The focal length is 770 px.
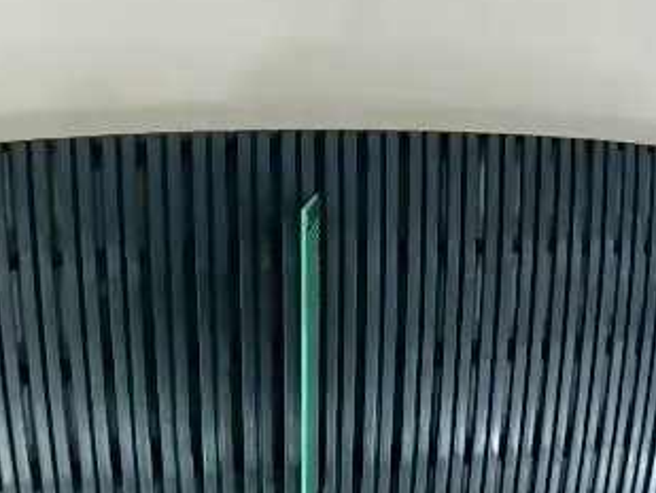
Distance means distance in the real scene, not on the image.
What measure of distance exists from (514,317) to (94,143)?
17.6cm

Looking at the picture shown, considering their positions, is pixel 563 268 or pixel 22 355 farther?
pixel 563 268

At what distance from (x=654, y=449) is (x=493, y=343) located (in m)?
0.105

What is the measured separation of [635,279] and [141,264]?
20.4cm

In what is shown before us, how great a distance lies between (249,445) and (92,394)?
0.208ft

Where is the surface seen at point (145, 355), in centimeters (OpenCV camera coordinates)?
(-6.7, 4.0, 27.2)

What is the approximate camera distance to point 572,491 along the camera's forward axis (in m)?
0.317

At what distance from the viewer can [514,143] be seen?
29.5 centimetres

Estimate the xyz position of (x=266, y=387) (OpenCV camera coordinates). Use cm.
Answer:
(-2.3, 5.3, 28.2)

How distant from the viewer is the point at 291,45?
290 mm

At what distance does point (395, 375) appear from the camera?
0.296 m

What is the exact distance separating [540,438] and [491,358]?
0.149 ft

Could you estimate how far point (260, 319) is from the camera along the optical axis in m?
0.279

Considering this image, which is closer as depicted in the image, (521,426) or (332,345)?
(332,345)

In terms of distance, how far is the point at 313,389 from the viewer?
0.941 feet

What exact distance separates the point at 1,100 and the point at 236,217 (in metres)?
0.102

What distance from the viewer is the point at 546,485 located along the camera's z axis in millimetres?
316

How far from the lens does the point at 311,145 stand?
27.6 centimetres

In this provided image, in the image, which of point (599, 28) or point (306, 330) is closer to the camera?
point (306, 330)

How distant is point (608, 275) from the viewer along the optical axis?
30.7cm

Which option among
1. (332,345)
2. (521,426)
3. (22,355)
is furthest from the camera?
(521,426)

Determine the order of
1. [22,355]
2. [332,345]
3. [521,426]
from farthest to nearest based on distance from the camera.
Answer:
[521,426]
[332,345]
[22,355]

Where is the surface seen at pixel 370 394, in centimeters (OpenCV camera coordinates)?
(1.7, 5.7, 29.1)
